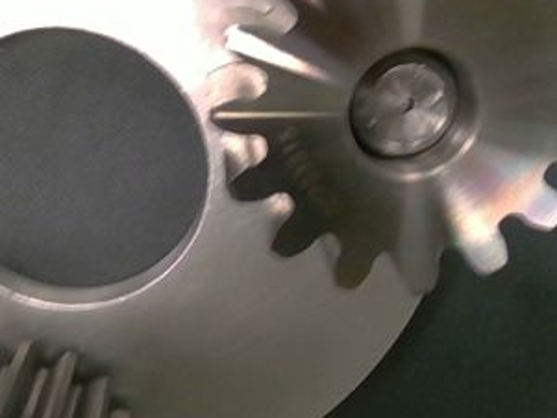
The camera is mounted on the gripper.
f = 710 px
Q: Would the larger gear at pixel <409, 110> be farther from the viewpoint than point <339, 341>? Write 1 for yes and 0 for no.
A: 0
